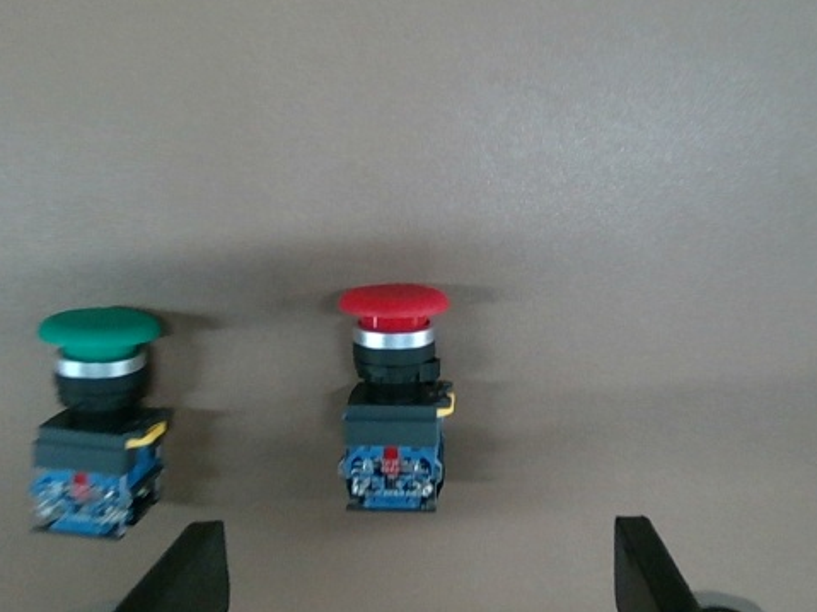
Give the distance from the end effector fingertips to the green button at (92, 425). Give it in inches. 6 inches
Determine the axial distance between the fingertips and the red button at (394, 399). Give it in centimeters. 7 centimeters
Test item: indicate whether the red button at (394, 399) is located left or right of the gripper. left
